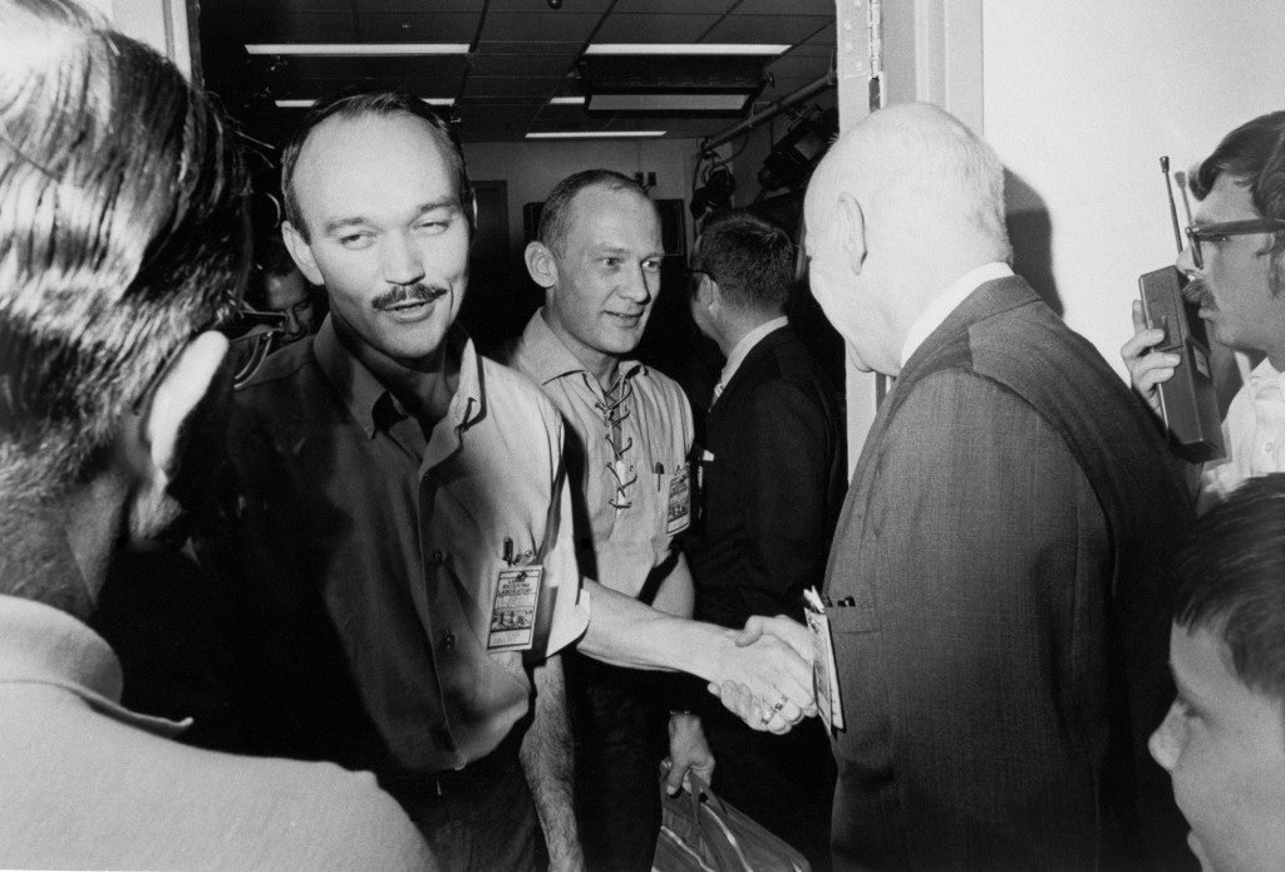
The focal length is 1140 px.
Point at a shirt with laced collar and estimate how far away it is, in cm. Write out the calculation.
Pixel: (614, 453)
Opposite edges: (542, 310), (643, 590)
Apparent span = √((643 − 542)² + (590 − 310)²) = 298 px
Real span ≈ 33.0 cm
Depth = focal length × real span ÷ apparent span = 1140 × 33.0 ÷ 298 = 126.2 cm
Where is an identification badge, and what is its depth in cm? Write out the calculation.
Pixel: (823, 663)
Opposite edges: (812, 589), (833, 728)
Apparent span = √((833 − 812)² + (728 − 589)²) = 141 px
Real span ≈ 11.8 cm
Depth = focal length × real span ÷ apparent span = 1140 × 11.8 ÷ 141 = 95.4 cm
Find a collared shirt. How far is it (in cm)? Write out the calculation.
Pixel: (395, 555)
Opposite edges: (330, 324), (404, 774)
Apparent span = √((404 − 330)² + (774 − 324)²) = 456 px
Real span ≈ 39.6 cm
Depth = focal length × real span ÷ apparent span = 1140 × 39.6 ÷ 456 = 99.0 cm
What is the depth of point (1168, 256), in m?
1.083
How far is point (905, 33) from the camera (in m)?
1.023
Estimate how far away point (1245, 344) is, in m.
1.077
